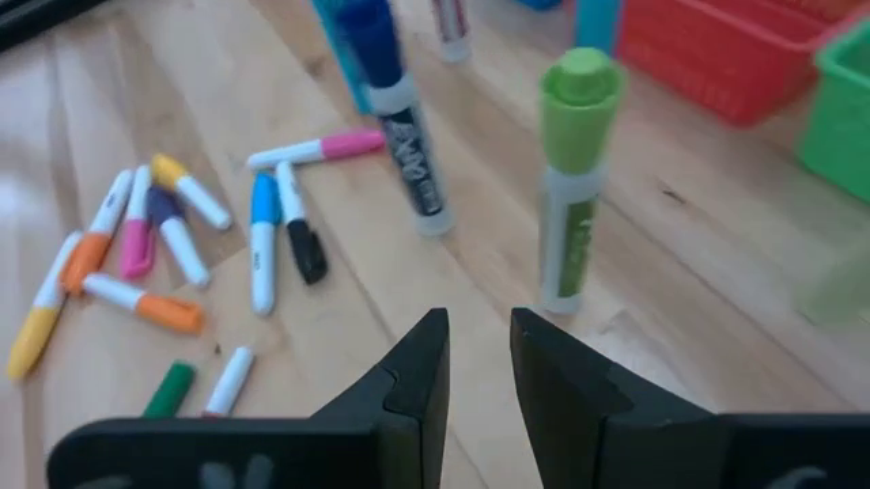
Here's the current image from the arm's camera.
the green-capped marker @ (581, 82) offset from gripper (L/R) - right: 2 centimetres
